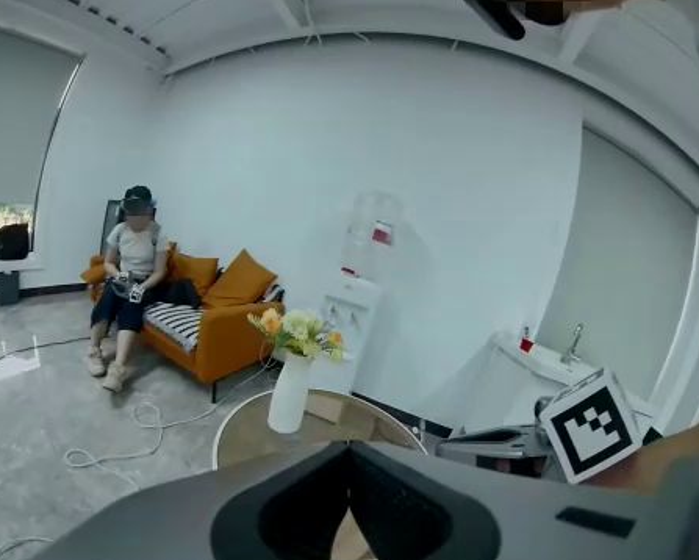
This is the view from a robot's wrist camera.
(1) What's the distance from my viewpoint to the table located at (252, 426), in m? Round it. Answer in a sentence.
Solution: The camera sees the table located at (252, 426) at a depth of 0.5 m.
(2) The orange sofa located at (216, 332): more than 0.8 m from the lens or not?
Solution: Yes.
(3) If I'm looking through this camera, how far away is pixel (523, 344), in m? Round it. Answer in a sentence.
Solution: By my estimate, pixel (523, 344) is 1.0 m from the camera.
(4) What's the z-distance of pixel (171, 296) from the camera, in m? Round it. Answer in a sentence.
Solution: The picture puts pixel (171, 296) at a depth of 1.3 m.
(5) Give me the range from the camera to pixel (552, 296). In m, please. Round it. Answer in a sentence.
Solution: The picture puts pixel (552, 296) at a depth of 1.2 m.
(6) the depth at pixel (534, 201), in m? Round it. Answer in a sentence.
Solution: The picture puts pixel (534, 201) at a depth of 1.2 m.
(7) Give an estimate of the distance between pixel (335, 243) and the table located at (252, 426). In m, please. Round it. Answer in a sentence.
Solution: distance from pixel (335, 243) to the table located at (252, 426) is roughly 1.2 m
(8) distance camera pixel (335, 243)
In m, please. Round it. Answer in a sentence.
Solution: Pixel (335, 243) appears at a camera distance of 1.5 m.
